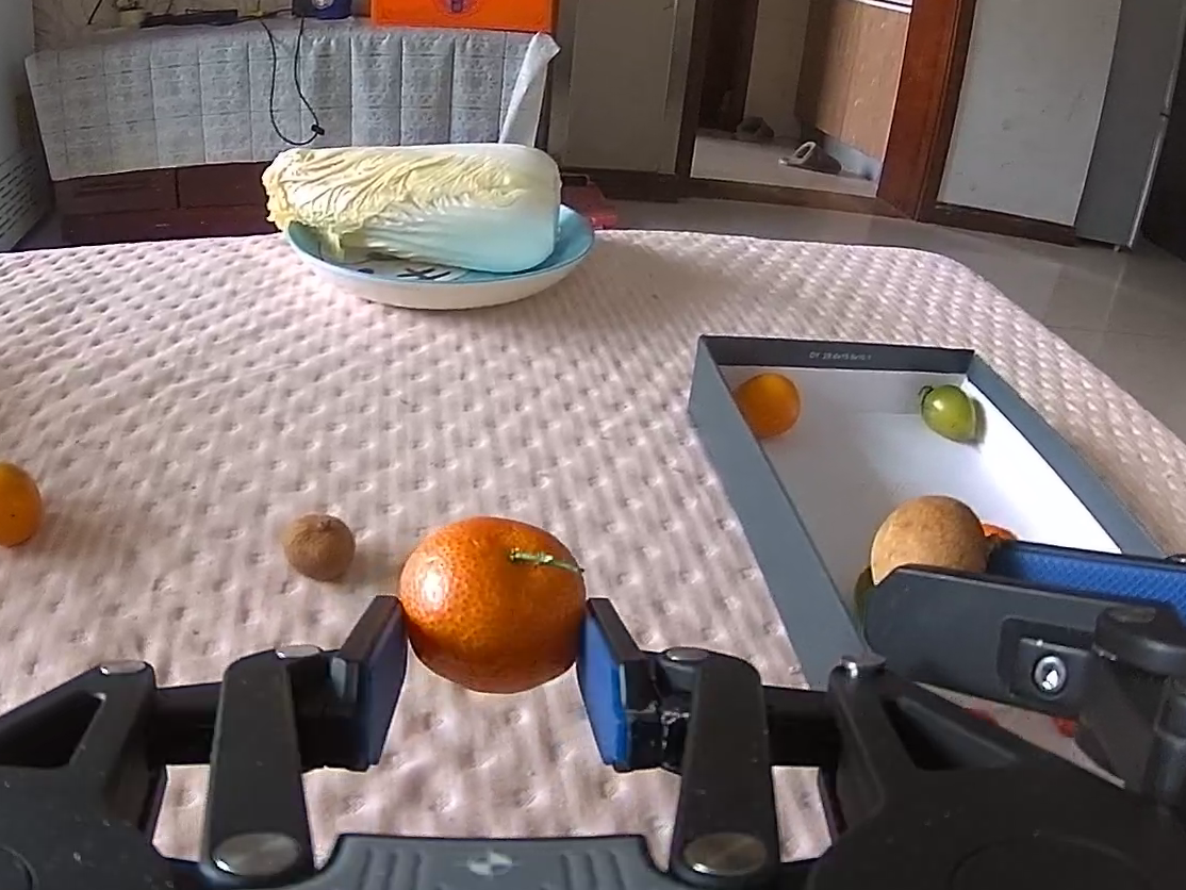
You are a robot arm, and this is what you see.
To switch this shot from landscape to portrait, suppose you rotate it a quarter turn to the right, clockwise. Would the orange located at (492,592) then sit below or above the green fruit located at (948,410)?

above

Viewed in portrait after a clockwise quarter-turn, does the green fruit located at (948,410) lie toward the bottom or top?

bottom

If the screen darkens row by row starting at the bottom, which of the cabbage located at (480,208) or the orange located at (492,592) goes dark first?

the orange

With the cabbage located at (480,208) in the right hand and the orange located at (492,592) in the left, each pinched across its width, which hand has the smaller gap between its fingers, right arm or left arm?

left arm

